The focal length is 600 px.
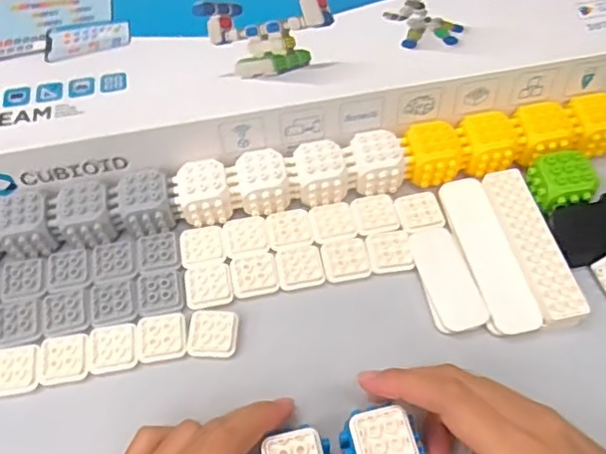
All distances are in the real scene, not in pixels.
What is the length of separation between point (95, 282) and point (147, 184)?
68mm

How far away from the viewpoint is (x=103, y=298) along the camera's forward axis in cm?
35.9

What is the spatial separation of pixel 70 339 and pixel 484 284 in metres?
0.24

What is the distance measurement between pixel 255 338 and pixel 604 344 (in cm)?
19.9

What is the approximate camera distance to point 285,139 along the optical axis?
0.39 metres

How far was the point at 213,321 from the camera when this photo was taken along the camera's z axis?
348mm

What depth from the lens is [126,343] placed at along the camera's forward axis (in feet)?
1.13

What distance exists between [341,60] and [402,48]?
4.2 centimetres

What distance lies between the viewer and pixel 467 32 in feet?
1.30

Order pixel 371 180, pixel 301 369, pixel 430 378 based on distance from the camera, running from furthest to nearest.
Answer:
pixel 371 180, pixel 301 369, pixel 430 378

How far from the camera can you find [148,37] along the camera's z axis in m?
0.41

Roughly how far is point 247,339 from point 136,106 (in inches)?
6.34

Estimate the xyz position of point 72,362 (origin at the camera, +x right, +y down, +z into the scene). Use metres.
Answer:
(-0.131, 0.077, 0.338)

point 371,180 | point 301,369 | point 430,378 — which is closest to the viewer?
point 430,378

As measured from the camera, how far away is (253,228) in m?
0.38

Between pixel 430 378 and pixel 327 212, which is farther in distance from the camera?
pixel 327 212

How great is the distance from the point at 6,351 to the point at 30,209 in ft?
0.28

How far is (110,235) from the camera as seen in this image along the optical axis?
1.232 feet

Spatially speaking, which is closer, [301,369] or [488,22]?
[301,369]

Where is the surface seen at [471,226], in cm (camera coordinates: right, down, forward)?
(10.6, 0.0, 37.3)

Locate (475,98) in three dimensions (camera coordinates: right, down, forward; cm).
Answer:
(11.2, -8.4, 38.8)

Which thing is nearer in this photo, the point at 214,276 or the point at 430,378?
the point at 430,378

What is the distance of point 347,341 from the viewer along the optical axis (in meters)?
0.35
